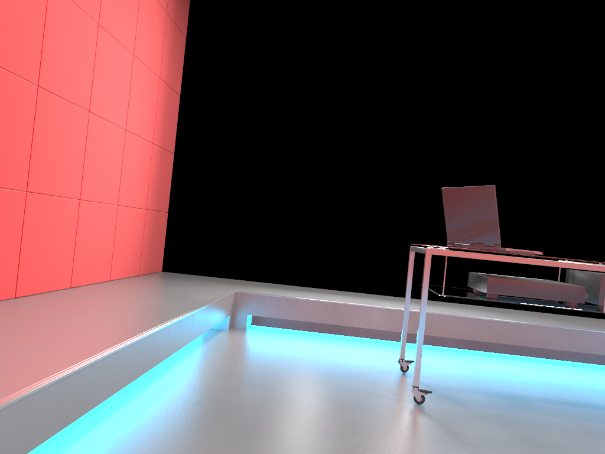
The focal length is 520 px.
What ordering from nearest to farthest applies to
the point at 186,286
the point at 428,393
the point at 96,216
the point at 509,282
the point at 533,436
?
1. the point at 533,436
2. the point at 428,393
3. the point at 509,282
4. the point at 96,216
5. the point at 186,286

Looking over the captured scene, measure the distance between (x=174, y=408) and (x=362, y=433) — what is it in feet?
2.25

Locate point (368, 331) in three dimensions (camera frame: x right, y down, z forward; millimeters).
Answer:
(469, 735, 3694)

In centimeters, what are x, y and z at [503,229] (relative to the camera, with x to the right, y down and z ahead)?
(162, 2, 422)

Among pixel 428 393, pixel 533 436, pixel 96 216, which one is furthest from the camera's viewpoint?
pixel 96 216

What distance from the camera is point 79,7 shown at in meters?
2.75

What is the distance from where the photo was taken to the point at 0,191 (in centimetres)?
227

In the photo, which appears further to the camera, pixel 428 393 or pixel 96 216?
pixel 96 216

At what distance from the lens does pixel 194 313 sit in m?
2.57

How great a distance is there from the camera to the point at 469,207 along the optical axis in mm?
2414

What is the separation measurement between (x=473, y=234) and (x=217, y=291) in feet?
5.72

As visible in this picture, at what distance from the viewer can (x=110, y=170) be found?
3288mm

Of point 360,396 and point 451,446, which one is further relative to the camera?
point 360,396

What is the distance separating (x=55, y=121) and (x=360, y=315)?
2.16m

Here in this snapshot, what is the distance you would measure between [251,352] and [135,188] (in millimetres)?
1540

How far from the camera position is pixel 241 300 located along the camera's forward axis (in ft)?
11.7

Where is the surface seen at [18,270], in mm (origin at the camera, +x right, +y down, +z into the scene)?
(-1329, 203, 2448)

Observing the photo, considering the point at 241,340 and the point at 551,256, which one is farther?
the point at 551,256

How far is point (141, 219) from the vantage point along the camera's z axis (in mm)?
3872

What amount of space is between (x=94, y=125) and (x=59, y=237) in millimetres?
695

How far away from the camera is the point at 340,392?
2.32 m

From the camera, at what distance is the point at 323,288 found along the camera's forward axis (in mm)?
4322

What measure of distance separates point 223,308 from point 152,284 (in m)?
0.60
